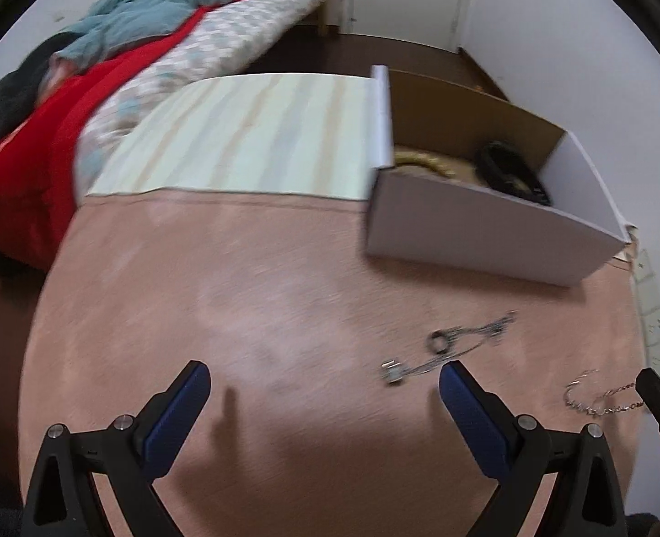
Looking at this photo, would you say pixel (244, 233) is nearer to the camera than pixel (329, 418)? Answer: No.
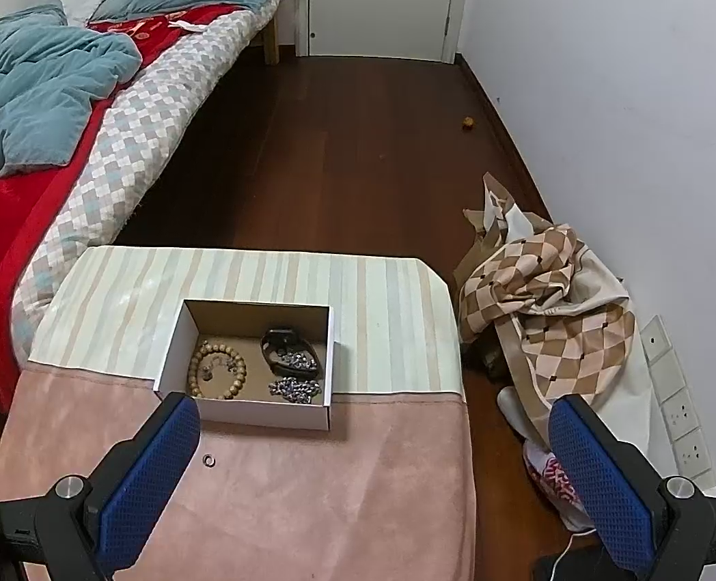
Looking at this photo, would you say pixel (403, 404) is nearer to the camera than pixel (418, 529)? Answer: No.
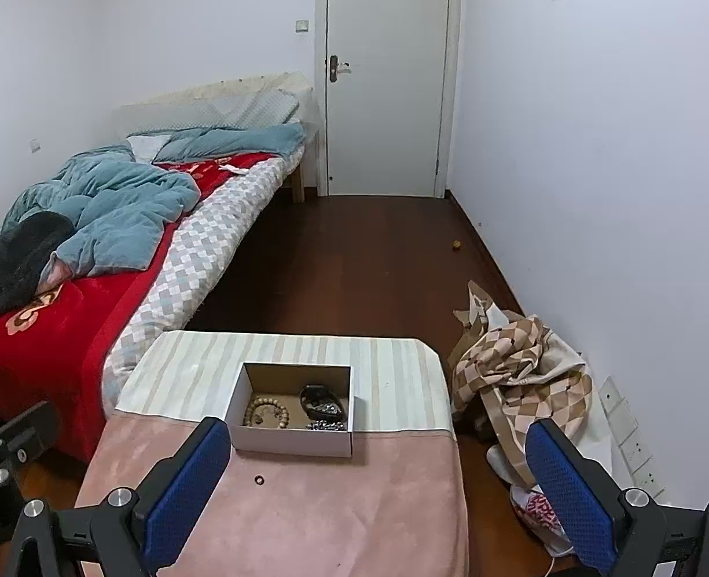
Looking at this photo, would you say pixel (153, 143) is nearer to the camera than pixel (542, 134)? Answer: No.
